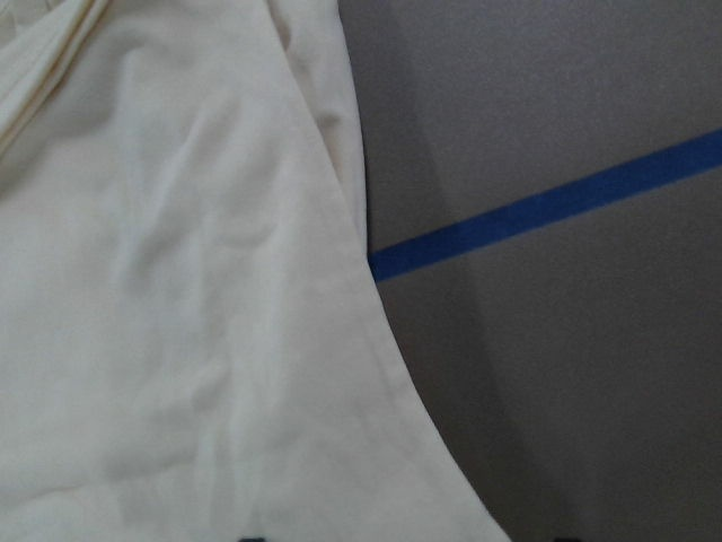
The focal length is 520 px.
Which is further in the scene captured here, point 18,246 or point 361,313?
point 18,246

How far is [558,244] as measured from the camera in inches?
6.13

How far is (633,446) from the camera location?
0.15m

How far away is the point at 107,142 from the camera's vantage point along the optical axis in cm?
19.5

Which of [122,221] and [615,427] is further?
[122,221]

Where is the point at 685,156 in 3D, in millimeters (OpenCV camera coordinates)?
(92, -32, 148)

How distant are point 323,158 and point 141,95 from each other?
0.08m

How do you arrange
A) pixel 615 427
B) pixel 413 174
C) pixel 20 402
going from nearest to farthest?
pixel 615 427
pixel 413 174
pixel 20 402

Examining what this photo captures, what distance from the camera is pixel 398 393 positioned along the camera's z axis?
15.9 cm

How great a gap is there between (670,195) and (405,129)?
0.08 meters

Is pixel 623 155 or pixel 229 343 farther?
pixel 229 343

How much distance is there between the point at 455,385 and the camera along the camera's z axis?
16.1 centimetres

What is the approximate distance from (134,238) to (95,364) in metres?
0.05

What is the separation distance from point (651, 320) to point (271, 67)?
139mm

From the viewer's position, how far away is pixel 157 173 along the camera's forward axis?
0.599 ft

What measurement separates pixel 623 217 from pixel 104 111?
18.5cm

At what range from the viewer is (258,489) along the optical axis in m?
0.17

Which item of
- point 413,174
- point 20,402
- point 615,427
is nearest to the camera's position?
point 615,427

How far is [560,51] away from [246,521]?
6.97 inches

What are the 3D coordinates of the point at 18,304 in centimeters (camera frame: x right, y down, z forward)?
(-13.3, 1.3, 20.1)

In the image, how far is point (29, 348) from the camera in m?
0.20

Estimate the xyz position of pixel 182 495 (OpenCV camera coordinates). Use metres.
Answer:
(-0.061, 0.076, 0.176)

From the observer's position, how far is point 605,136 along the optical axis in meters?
0.15
